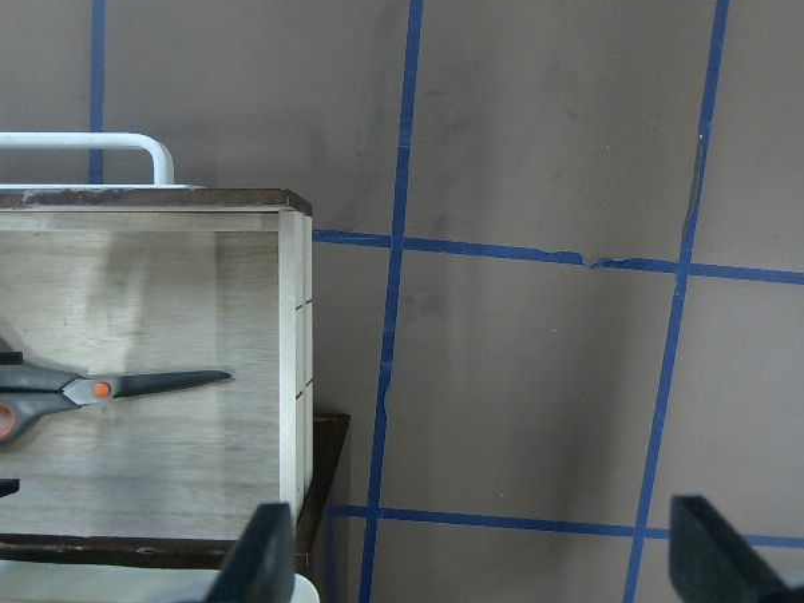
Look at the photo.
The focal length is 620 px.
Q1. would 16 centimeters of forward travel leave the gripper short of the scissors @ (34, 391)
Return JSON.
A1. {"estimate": true}

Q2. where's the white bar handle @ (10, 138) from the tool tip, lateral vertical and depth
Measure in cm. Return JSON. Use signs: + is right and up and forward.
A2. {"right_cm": -26.0, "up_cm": 12.6, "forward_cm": 21.4}

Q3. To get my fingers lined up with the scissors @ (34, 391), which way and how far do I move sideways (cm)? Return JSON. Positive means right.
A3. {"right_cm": -26.7}

